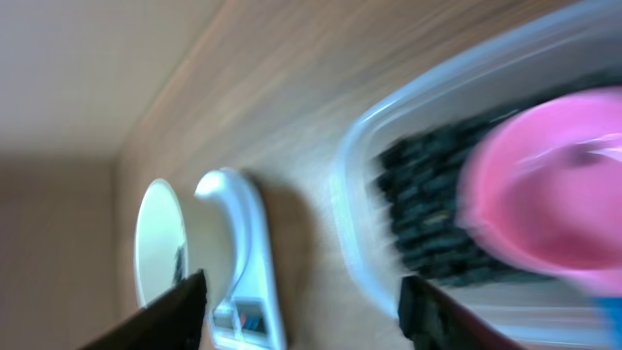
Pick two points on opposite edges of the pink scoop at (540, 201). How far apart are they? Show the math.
True size ≈ 6.9 cm
Edge pixels: (540, 105), (540, 272)
Size in the image = 272 - 105 = 167 px
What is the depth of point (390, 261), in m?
0.18
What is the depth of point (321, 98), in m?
0.31
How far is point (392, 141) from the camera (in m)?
0.19
